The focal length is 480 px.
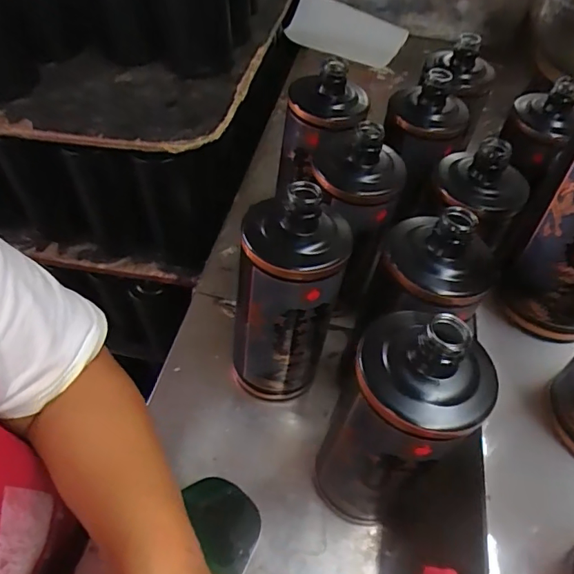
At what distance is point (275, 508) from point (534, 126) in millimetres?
428

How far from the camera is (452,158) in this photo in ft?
1.373

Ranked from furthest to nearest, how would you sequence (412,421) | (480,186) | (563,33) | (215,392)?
(563,33)
(215,392)
(480,186)
(412,421)

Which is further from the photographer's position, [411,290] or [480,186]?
[480,186]

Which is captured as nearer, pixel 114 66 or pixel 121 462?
pixel 121 462

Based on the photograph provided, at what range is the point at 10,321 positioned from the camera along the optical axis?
26.7 centimetres

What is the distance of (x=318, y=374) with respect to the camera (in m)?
0.464

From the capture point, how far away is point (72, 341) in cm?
30.5

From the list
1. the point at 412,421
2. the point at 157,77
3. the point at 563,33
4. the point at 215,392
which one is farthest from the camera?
the point at 563,33

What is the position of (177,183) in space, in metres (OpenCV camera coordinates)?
(-0.134, -0.126, 0.588)

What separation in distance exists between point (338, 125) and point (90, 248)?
422mm

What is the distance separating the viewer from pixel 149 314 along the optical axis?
26.89 inches

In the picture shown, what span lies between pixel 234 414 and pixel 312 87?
0.321 metres

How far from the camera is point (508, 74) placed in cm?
82.2

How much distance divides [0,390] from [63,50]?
528mm

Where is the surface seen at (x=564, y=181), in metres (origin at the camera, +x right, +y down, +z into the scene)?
(0.167, -0.063, 0.289)

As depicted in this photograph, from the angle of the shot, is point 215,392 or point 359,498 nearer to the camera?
point 359,498

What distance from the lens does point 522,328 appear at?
360 mm

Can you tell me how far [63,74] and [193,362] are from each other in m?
0.438

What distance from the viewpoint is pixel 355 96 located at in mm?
465

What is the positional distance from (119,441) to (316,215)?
0.186 meters

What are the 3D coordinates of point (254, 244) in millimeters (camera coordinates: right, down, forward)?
(-22, -29, 328)

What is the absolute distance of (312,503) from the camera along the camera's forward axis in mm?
382
